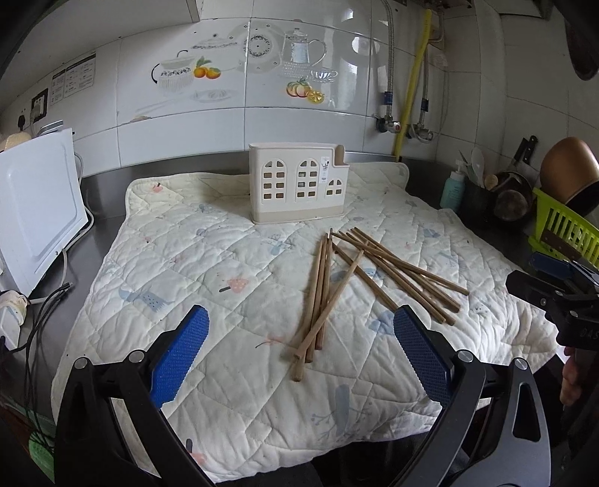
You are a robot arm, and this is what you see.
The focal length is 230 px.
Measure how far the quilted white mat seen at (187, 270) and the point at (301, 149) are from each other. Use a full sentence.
Between the quilted white mat seen at (187, 270) and the point at (301, 149), the distance is 26.7 centimeters.
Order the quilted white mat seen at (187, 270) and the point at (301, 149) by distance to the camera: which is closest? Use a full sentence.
Of the quilted white mat seen at (187, 270) and the point at (301, 149), nearest the camera position is the quilted white mat seen at (187, 270).
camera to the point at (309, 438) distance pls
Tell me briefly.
The point at (309, 438) sits 12.9 centimeters from the camera.
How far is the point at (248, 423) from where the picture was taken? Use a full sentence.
The estimated depth of the point at (248, 423) from the camera is 13.5 centimeters.
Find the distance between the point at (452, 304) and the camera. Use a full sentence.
Relative to the camera, the point at (452, 304) sits at a depth of 24.9 centimeters.
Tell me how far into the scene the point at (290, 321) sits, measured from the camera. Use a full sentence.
In this image, the depth of the point at (290, 321) is roughly 23.3 centimeters.
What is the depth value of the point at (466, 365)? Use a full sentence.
From the lens, the point at (466, 365) is about 5.6 centimeters away.
